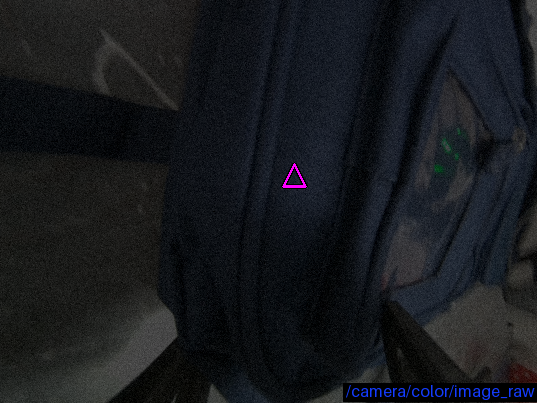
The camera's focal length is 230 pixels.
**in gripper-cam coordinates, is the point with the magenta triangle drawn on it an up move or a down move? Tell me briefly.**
Go up.

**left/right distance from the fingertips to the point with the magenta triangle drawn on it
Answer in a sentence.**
Roughly 0.001 meters to the left for the point with the magenta triangle drawn on it.

